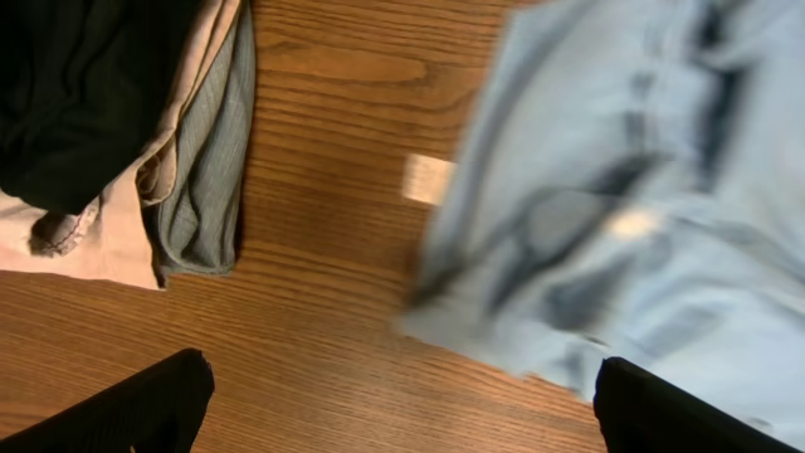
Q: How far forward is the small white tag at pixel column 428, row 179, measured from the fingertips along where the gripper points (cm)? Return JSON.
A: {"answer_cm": 15.8}
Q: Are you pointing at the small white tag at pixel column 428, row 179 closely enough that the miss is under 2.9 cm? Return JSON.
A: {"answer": true}
